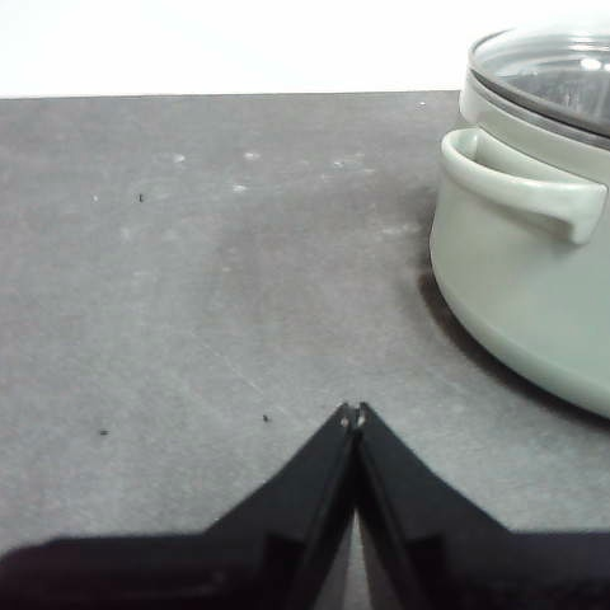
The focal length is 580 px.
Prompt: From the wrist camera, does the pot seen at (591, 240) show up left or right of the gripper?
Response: right

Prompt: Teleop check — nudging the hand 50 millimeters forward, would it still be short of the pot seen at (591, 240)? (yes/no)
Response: yes

